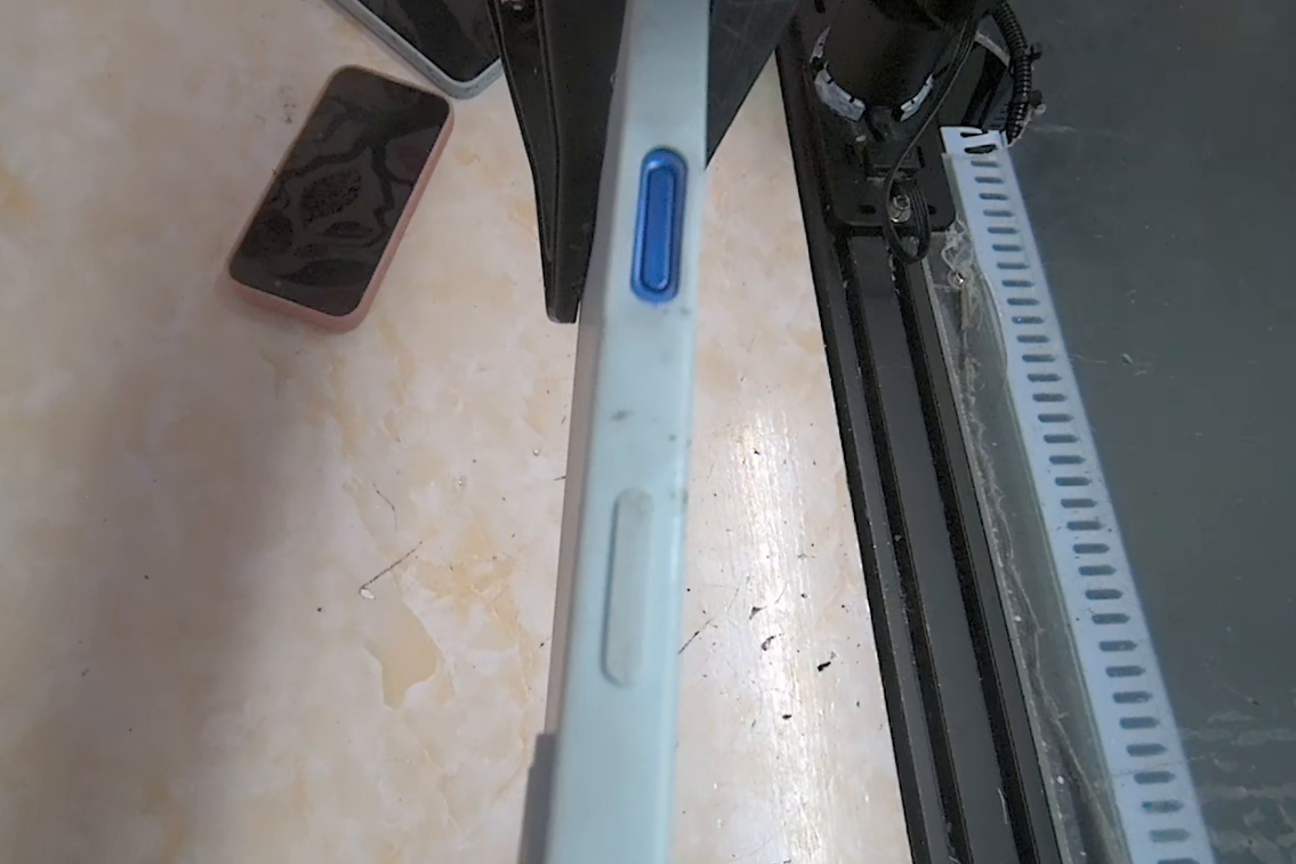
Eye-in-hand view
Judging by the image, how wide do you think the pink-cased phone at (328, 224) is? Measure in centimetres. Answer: I'd say 7.7 centimetres.
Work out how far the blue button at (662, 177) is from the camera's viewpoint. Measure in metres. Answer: Somewhere near 0.082 metres.
